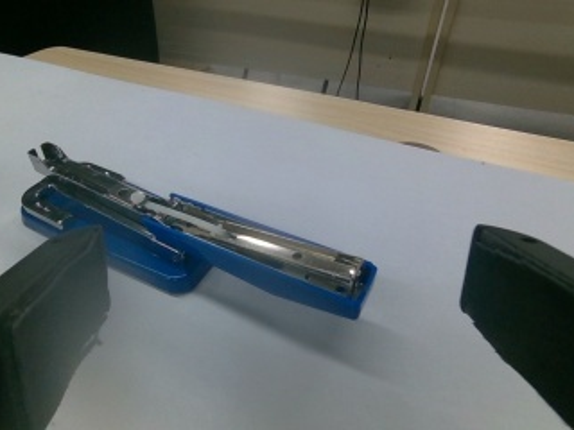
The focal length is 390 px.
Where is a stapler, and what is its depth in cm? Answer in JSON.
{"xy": [201, 237], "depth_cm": 18.5}
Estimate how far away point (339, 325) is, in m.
0.182
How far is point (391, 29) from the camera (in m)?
1.229
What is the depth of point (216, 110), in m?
0.352
